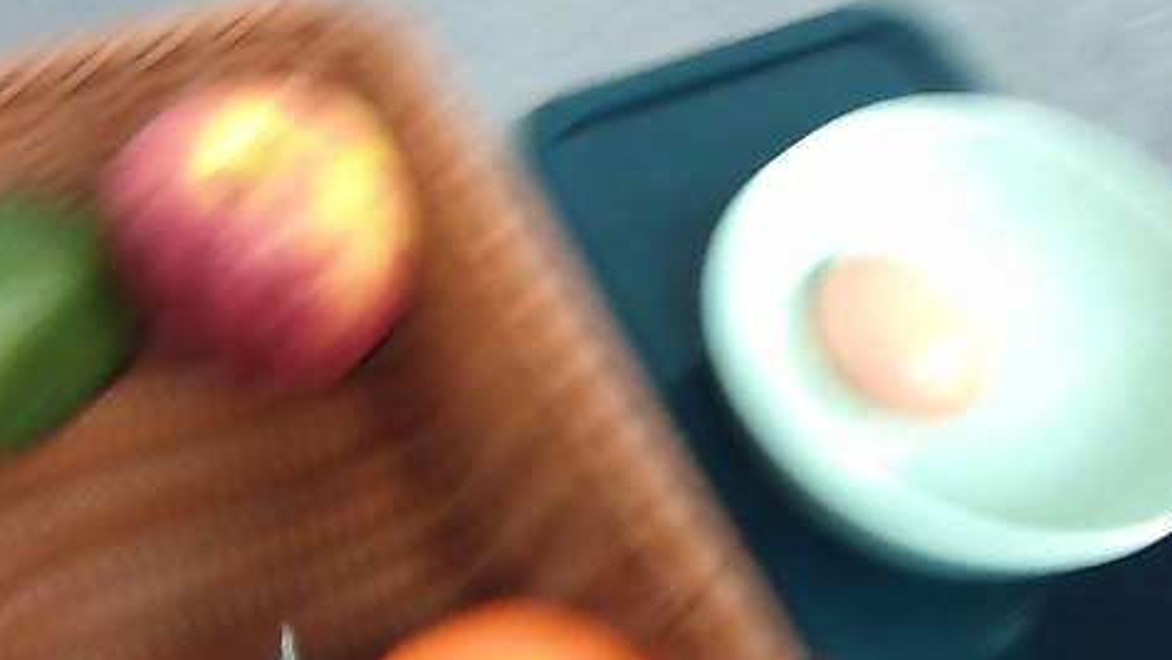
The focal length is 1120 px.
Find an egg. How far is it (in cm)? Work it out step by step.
Location: (896, 339)
Endpoints: (819, 277), (975, 402)
Size in pixels = sqrt((975 - 819)^2 + (402 - 277)^2) = 200 px
Real size: about 6.2 cm
Depth = focal length * real size / size in pixels = 1120 * 6.2 / 200 = 34.7 cm
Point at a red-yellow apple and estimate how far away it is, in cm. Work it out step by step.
Location: (260, 206)
Endpoints: (211, 89), (329, 383)
Size in pixels = sqrt((329 - 211)^2 + (383 - 89)^2) = 317 px
Real size: about 8.0 cm
Depth = focal length * real size / size in pixels = 1120 * 8.0 / 317 = 28.3 cm
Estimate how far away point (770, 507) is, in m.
0.327
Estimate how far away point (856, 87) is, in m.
0.400
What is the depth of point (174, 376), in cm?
32.0
